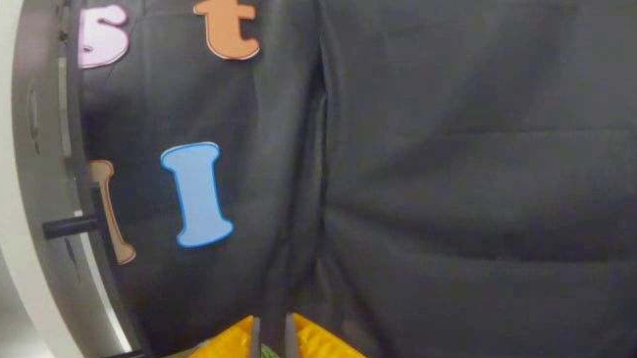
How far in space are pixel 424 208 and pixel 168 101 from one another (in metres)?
0.67

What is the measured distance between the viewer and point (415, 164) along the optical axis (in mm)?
697

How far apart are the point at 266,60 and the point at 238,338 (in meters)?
0.86

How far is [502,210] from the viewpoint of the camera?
0.54 m

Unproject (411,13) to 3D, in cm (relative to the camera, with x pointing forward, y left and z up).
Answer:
(68.8, -26.0, 48.1)

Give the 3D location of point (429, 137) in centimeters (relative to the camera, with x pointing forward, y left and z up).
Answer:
(67.1, -25.1, 10.4)

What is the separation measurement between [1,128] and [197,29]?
82.2cm

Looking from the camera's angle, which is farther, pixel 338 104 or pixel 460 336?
pixel 338 104

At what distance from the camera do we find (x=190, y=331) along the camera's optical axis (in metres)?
0.70

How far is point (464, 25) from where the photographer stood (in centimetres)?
58.6

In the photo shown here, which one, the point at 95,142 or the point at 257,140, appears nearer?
the point at 95,142

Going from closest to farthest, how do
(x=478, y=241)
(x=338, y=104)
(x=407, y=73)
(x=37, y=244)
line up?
(x=37, y=244)
(x=478, y=241)
(x=407, y=73)
(x=338, y=104)

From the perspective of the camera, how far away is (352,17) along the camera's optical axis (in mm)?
835

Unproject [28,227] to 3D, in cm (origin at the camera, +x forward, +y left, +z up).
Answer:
(7.9, 10.7, -2.0)

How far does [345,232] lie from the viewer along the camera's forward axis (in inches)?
33.01

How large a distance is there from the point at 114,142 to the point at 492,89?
84.5 cm

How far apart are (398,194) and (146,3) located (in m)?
0.90

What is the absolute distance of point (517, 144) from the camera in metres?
0.52

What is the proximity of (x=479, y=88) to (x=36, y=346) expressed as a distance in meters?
0.92

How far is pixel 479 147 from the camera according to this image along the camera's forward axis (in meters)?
0.58

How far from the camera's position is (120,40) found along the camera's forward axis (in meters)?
0.62

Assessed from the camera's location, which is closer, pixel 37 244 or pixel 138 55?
pixel 37 244

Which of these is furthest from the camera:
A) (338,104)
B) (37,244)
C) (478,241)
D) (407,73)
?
(338,104)
